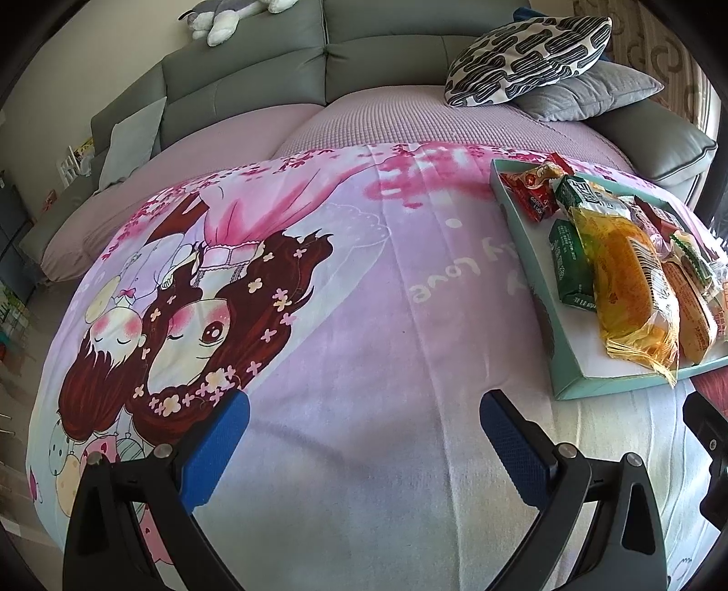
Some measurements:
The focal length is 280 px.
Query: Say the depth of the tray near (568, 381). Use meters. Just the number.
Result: 0.108
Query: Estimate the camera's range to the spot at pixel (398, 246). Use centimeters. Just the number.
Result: 20.5
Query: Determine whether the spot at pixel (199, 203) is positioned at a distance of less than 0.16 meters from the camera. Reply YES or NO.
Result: NO
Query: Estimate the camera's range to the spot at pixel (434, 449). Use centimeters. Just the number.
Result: 12.1
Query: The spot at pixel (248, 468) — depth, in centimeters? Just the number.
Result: 12.5
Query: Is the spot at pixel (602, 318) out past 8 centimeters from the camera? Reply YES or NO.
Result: YES
